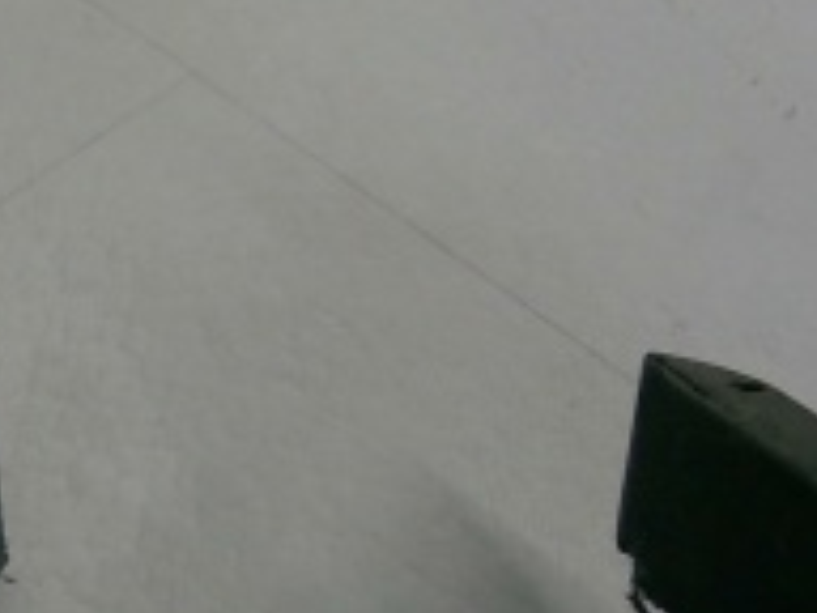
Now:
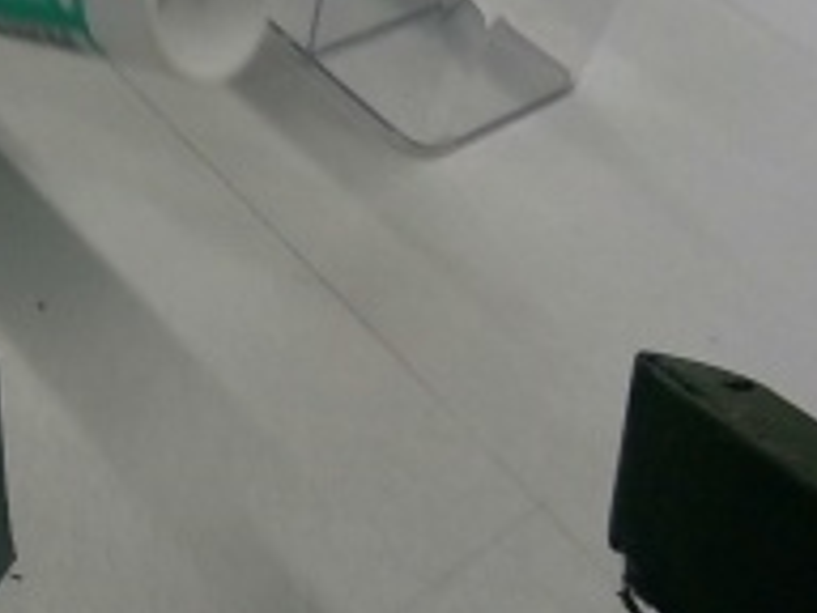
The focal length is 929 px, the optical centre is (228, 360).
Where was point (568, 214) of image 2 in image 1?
out of view
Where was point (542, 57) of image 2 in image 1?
out of view
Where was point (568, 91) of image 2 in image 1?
out of view
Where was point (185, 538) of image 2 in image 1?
out of view
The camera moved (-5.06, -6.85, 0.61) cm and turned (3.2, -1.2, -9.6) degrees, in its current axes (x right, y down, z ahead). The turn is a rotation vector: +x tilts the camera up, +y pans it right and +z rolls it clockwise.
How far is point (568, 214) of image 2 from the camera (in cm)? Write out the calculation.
Same point in image 1: out of view, so can't triangulate
Estimated depth ≈ 21.0 cm
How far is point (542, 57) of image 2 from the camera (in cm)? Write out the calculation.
Same point in image 1: out of view, so can't triangulate
Estimated depth ≈ 22.7 cm
